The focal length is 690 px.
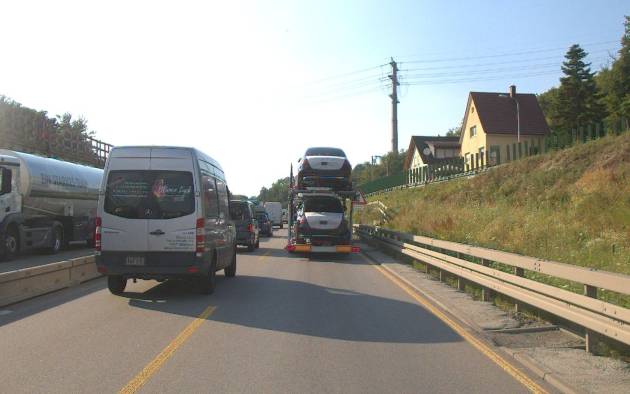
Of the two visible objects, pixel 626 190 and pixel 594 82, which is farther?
pixel 594 82

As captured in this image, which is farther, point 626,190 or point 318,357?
point 626,190

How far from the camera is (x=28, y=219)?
23582 millimetres

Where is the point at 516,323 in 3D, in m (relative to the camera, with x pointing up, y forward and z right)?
(-1.69, 9.57, 2.80)

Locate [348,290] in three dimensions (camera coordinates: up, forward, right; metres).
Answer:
(-1.81, 14.01, 0.69)

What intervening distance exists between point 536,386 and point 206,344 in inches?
150

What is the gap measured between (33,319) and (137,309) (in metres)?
1.64

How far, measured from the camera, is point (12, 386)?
20.0 ft

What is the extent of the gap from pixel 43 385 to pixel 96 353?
4.58 ft

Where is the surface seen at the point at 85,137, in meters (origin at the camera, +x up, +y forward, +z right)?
(3.86, 47.34, -15.64)

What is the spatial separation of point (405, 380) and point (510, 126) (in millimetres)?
75646

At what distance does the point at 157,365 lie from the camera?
6.96m

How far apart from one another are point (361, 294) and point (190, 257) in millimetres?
3587

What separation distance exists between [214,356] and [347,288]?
7.14m

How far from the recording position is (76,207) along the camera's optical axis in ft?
87.9

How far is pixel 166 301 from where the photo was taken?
12.1 m

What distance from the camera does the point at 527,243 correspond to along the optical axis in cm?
2127

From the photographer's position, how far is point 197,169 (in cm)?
1216

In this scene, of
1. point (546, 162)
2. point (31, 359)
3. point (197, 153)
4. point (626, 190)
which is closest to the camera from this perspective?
point (31, 359)

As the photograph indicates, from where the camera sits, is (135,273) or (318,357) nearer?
(318,357)

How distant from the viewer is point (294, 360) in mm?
7268

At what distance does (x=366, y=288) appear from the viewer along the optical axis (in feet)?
47.5

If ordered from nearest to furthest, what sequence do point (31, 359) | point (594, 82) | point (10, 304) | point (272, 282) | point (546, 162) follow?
point (31, 359) < point (10, 304) < point (272, 282) < point (546, 162) < point (594, 82)
